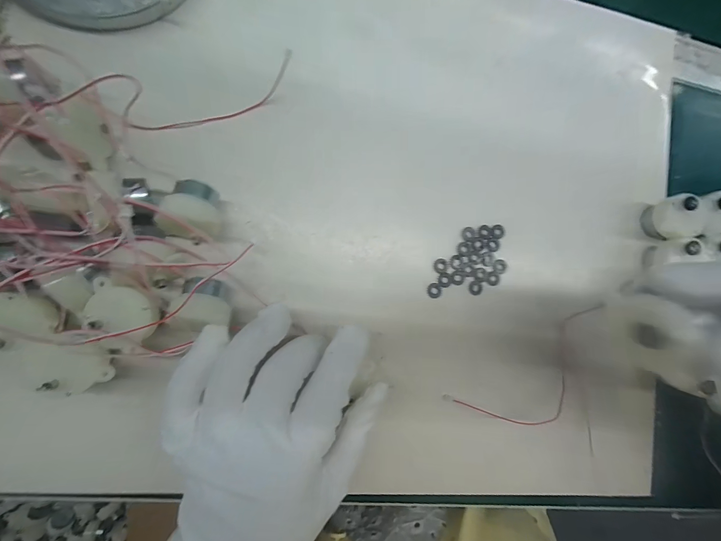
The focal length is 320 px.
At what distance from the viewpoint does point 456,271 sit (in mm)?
227

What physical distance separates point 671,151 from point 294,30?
0.313 meters

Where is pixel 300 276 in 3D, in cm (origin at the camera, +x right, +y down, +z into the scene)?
(-4.0, 0.4, 20.9)

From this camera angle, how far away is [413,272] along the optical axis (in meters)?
0.221

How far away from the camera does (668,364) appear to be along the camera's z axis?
131 mm

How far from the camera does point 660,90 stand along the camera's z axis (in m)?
0.262

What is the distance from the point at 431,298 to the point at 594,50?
23.2 cm

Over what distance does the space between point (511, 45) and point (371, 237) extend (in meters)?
0.183

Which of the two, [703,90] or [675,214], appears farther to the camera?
[703,90]

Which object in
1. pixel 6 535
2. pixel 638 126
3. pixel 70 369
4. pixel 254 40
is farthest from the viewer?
pixel 6 535

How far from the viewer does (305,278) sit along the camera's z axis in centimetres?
20.9

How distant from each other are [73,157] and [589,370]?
359 millimetres

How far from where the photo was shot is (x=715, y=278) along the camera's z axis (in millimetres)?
128

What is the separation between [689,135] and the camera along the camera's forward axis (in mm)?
266

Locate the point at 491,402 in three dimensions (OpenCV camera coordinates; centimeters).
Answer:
(9.2, 9.3, 22.2)

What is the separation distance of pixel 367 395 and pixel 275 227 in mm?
119

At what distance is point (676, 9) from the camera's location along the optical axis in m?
0.642

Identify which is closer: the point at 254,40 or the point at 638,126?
the point at 254,40

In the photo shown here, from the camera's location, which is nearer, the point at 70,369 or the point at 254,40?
the point at 70,369

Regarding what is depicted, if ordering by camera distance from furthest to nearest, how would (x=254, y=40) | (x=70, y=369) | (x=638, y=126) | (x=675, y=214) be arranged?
(x=638, y=126) > (x=675, y=214) > (x=254, y=40) > (x=70, y=369)

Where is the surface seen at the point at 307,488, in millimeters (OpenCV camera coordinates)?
(-26, 105, 152)

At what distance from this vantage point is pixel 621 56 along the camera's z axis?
25.1 cm

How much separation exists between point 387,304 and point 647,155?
24.8 centimetres
